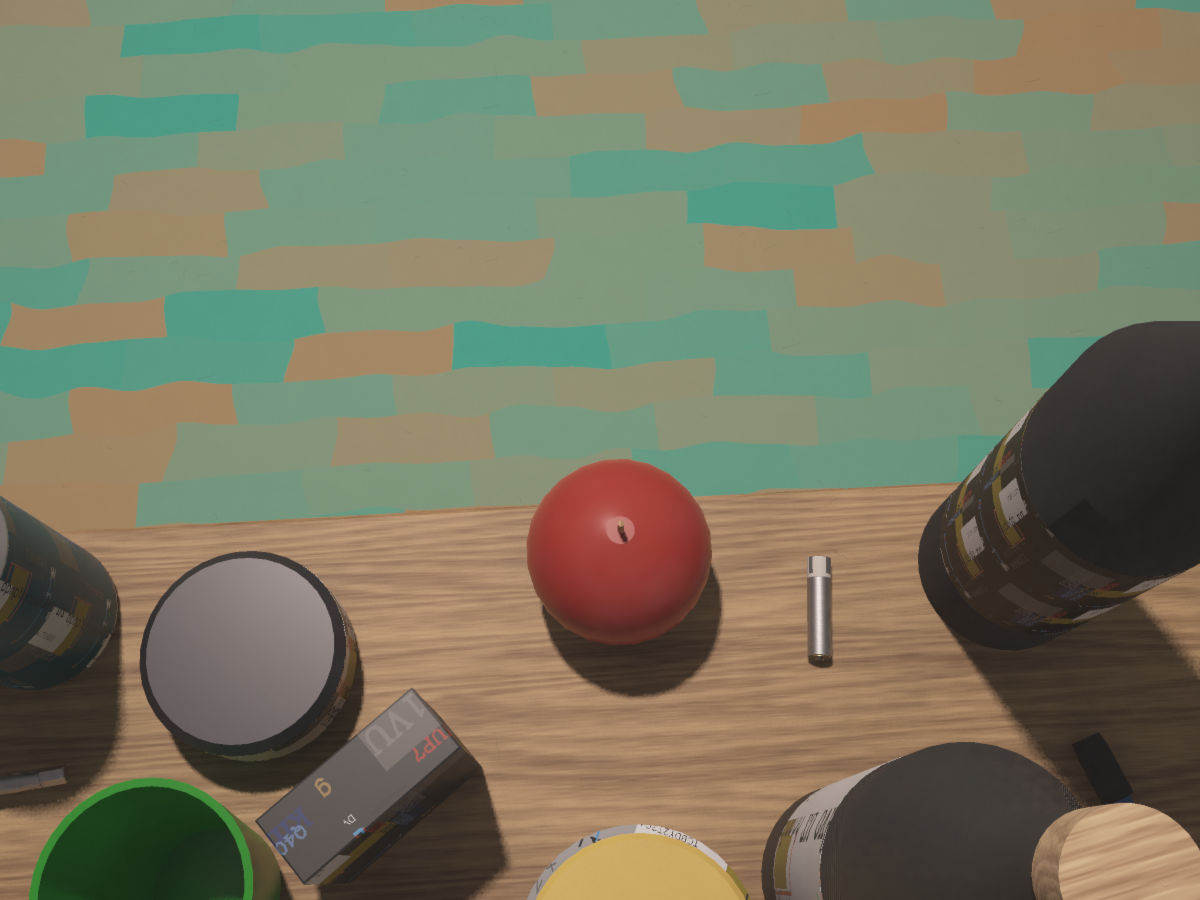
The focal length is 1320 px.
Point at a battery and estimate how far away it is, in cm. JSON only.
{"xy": [819, 608], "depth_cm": 57.3}
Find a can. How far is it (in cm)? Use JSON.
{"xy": [248, 657], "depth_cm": 54.1}
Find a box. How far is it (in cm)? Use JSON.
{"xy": [368, 793], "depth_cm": 46.9}
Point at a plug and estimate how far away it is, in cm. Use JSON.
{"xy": [1103, 770], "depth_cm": 55.3}
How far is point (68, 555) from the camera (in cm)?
53.2
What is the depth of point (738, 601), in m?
0.58
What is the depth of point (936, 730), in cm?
56.7
